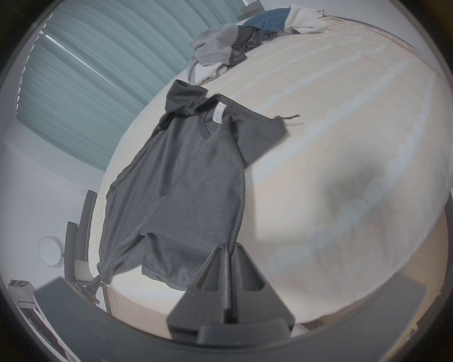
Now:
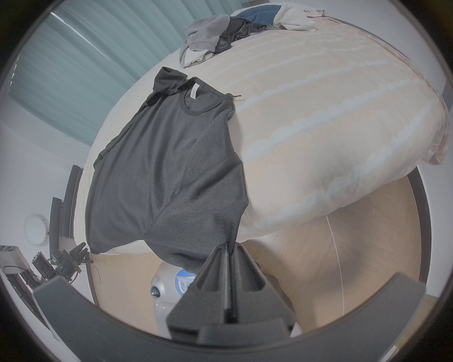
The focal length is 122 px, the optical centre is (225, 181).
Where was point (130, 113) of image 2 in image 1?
[142, 137]
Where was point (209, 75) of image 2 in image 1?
[232, 91]
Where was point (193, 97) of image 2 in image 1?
[218, 121]
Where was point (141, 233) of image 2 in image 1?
hidden
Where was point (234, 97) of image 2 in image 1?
[283, 121]
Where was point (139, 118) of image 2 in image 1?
[152, 146]
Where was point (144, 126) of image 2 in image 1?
[159, 158]
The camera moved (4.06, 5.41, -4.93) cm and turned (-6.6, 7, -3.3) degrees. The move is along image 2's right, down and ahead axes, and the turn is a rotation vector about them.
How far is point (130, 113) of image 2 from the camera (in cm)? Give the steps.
In image 1: (142, 137)
Lens distortion: too large to triangulate
Estimated depth ≈ 39.3 cm
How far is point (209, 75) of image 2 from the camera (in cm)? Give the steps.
In image 1: (232, 91)
Lens distortion: too large to triangulate
Estimated depth ≈ 23.0 cm
